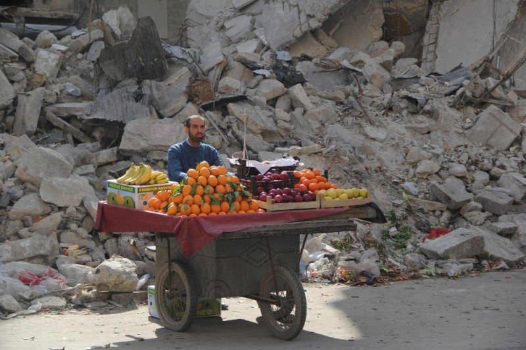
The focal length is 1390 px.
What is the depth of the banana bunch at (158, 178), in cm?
1193.7
